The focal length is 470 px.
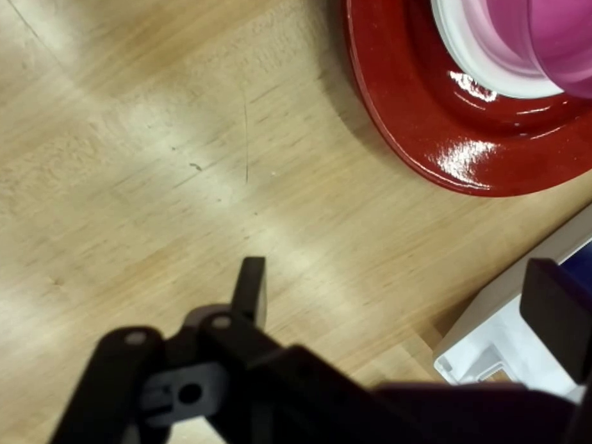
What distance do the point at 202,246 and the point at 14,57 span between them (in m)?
0.126

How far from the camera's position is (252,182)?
25.7cm

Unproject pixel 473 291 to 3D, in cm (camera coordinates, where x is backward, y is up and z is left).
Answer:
(-35.9, -5.4, -13.7)

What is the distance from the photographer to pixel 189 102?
22.7 cm

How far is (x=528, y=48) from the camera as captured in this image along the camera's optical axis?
231 mm

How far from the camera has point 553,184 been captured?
29.4cm

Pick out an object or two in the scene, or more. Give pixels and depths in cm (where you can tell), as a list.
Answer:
- white tray (485, 325)
- red plate (375, 114): 23.2 cm

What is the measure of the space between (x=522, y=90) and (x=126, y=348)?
0.253 meters

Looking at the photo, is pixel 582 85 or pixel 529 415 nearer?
pixel 529 415

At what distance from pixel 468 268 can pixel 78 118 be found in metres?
0.273

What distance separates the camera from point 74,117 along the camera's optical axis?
0.707 ft

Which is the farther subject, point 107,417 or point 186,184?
point 186,184

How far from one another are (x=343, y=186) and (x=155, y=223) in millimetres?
108

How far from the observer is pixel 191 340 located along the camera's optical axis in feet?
0.371

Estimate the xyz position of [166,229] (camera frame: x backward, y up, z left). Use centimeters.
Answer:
(-25.7, -0.4, 7.0)

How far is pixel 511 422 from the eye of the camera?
0.084m

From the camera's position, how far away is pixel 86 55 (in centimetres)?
20.5

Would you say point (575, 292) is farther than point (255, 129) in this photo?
No
